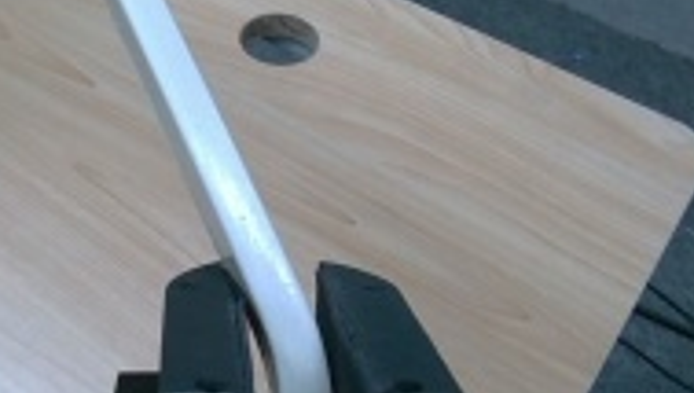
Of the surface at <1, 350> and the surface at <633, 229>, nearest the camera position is the surface at <1, 350>.
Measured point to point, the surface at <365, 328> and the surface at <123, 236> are 328 mm apart.
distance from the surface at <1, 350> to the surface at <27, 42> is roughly 217 mm
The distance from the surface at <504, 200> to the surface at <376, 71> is 115 mm.
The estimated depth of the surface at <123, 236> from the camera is 395 mm.
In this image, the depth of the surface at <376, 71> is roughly 503 mm.
